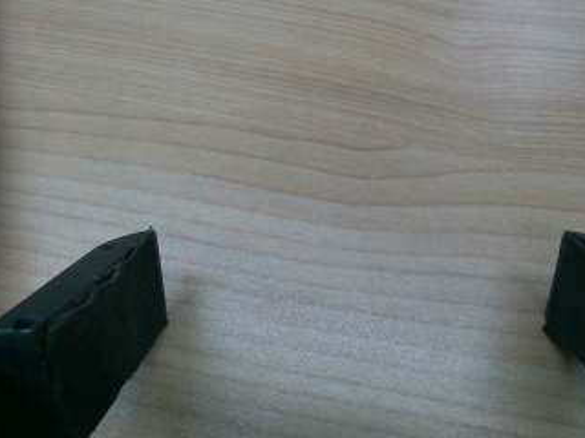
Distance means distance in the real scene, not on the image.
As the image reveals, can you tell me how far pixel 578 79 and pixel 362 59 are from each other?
0.237 feet

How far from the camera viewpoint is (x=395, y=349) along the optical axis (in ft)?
0.304

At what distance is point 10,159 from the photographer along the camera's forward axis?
0.124 meters

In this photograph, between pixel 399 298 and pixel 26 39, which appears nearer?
pixel 399 298

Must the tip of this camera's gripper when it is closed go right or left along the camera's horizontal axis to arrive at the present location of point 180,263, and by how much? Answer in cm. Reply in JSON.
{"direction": "left", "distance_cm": 4.6}

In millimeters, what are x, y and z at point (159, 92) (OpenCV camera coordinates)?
(-43, -42, 133)

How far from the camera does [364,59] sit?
0.134 meters

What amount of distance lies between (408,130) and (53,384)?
0.106 m

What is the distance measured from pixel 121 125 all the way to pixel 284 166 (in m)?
0.054

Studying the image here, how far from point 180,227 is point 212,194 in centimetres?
1.3

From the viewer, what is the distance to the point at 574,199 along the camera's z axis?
0.106 m

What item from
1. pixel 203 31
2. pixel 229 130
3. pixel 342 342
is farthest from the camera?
pixel 203 31

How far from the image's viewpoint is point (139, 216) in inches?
4.42

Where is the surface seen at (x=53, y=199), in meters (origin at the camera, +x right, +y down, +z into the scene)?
(-0.067, -0.005, 0.116)

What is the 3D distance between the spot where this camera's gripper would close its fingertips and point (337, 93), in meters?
0.050

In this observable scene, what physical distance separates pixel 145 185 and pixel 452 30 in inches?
4.62

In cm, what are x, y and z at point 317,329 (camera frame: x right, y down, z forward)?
(0.6, 2.7, 9.6)

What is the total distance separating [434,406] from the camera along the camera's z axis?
0.284 ft

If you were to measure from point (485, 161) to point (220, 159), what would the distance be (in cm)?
7.8

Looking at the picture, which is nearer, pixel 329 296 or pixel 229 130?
pixel 329 296

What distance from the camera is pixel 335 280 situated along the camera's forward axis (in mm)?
101

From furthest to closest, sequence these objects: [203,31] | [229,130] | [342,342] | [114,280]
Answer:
[203,31] → [229,130] → [342,342] → [114,280]

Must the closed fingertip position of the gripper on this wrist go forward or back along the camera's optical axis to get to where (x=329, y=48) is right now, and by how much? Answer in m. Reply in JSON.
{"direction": "forward", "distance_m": 0.026}

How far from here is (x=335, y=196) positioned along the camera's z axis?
0.366ft

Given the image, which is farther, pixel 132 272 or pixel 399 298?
pixel 399 298

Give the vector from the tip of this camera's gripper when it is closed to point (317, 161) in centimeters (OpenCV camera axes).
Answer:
(-0.9, -2.3, 0.5)

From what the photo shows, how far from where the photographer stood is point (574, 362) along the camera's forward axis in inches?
3.49
